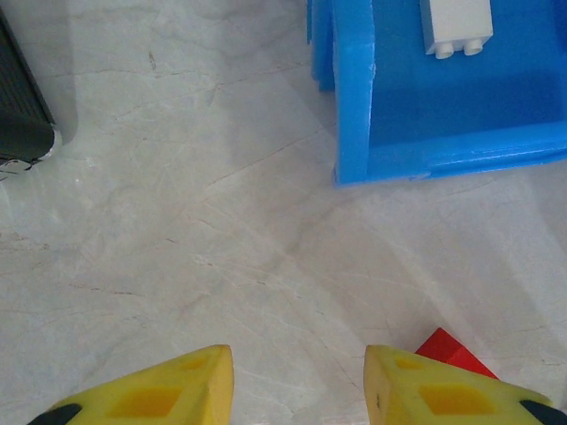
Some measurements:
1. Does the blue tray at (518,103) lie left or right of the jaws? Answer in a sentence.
The blue tray at (518,103) is positioned to the gripper's right.
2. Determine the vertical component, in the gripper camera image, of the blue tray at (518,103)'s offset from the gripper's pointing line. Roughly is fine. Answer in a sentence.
For the arm to point straight at the blue tray at (518,103), its up/down shift in the gripper's own frame is 44 mm up.
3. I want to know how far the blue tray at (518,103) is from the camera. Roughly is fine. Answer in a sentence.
The image puts the blue tray at (518,103) at a depth of 209 mm.
